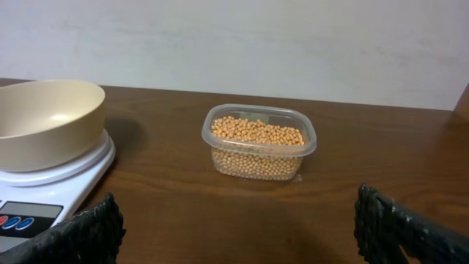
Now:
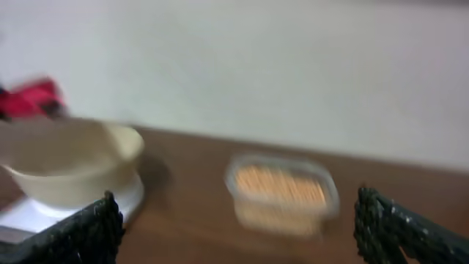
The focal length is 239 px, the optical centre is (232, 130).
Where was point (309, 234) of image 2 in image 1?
[288, 176]
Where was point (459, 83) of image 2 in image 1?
[437, 18]
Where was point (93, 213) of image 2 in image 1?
on the gripper
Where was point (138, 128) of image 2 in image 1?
[102, 85]
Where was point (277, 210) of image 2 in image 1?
[255, 155]
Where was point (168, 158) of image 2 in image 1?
[140, 115]
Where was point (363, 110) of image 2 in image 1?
[342, 52]
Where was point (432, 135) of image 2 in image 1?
[408, 75]
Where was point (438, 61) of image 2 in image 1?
out of view
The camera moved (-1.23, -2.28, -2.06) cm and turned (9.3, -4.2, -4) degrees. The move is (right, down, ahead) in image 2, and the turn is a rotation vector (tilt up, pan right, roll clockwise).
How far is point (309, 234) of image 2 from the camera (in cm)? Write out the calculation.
Same point in image 1: (288, 176)
Lens distortion: small
With the camera's turn undone = (288, 176) rotated by (-9.3, 4.2, 4) degrees = (305, 224)
Parallax in y = 224 - 234 = -10 px
Pixels from centre = 224 - 130 = 94 px
Depth = (focal length · move down - pixels from centre · move ahead) / parallax = (239 · (-2.28) - 94 · (-2.06)) / (-10) = (-544.92 - (-193.64)) / (-10) = -351.28 / (-10) = 35.1 cm
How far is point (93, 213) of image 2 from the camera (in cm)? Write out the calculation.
Same point in image 1: it moves with the camera, so can't triangulate
Depth ≈ 8.3 cm
